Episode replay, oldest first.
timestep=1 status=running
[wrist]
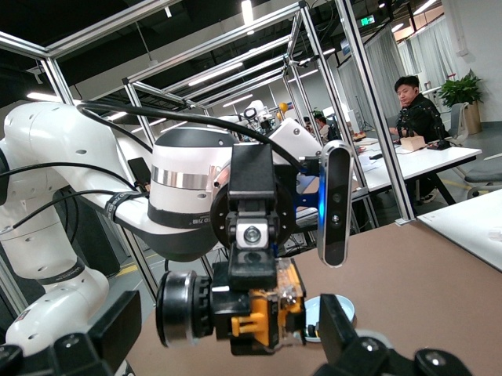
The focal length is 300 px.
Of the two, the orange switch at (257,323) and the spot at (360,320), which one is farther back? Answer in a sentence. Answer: The spot at (360,320), it's more distant.
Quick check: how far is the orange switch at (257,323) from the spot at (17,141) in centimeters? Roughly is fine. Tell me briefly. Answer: Looks like 48 cm.
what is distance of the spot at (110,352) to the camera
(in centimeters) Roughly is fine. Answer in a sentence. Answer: I'd say 12 cm.
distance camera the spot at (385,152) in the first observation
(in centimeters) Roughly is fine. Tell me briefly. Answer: Depth: 120 cm.
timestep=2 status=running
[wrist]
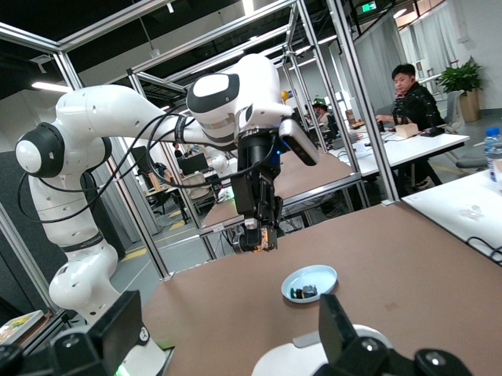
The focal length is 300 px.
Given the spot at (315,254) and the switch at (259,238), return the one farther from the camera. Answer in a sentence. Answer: The farther one is the spot at (315,254).
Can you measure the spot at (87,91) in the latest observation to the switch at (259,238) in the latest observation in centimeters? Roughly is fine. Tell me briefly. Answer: Estimated: 45 cm.
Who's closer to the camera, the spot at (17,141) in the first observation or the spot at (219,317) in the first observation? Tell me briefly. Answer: The spot at (219,317) in the first observation, I think.
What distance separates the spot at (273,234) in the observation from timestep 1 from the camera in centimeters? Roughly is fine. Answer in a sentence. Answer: The depth is 22 cm.
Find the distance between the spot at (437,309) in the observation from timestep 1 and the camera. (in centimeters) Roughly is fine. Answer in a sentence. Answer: That's 74 cm.
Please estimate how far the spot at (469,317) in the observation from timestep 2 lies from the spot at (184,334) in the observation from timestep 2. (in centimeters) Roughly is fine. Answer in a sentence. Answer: It's about 79 cm.
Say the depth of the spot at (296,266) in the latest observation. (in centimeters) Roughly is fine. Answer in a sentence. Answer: It's about 113 cm away.
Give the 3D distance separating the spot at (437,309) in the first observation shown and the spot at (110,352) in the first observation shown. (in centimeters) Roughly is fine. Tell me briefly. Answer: Around 84 cm.
